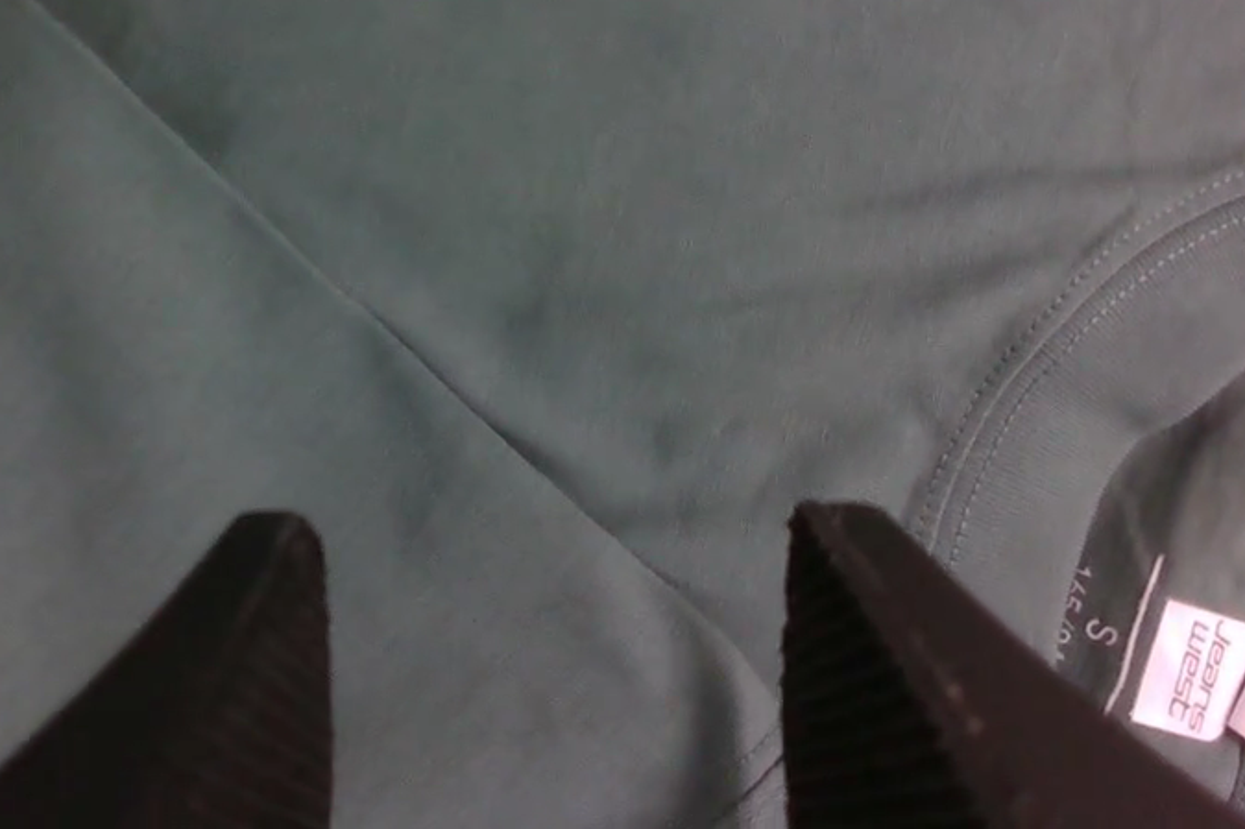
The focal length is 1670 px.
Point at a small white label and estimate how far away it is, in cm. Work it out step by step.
Pixel: (1199, 656)
Edges: (1175, 733), (1214, 612)
Apparent size = √((1214 - 1175)² + (733 - 612)²) = 127 px
Physical size ≈ 1.9 cm
Depth = focal length · physical size / apparent size = 1670 · 1.9 / 127 = 25.0 cm
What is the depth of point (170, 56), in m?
0.262
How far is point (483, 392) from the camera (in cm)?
26.9
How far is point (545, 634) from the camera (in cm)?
26.6
